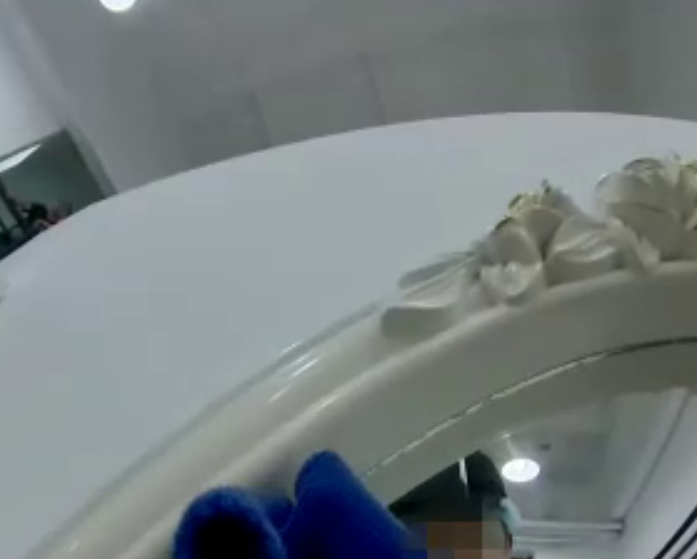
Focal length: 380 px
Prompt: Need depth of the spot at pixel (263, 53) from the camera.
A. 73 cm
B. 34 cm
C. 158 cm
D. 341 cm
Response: D.

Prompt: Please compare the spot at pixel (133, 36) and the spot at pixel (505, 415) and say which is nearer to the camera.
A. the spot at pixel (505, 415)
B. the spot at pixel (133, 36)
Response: A.

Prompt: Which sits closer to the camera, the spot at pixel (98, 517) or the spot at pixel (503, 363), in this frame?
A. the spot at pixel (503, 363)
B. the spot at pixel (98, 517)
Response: B.

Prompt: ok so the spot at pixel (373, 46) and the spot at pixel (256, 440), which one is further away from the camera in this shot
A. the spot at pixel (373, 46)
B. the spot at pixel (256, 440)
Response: A.

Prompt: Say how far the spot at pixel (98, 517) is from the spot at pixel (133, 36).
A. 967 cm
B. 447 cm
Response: B.

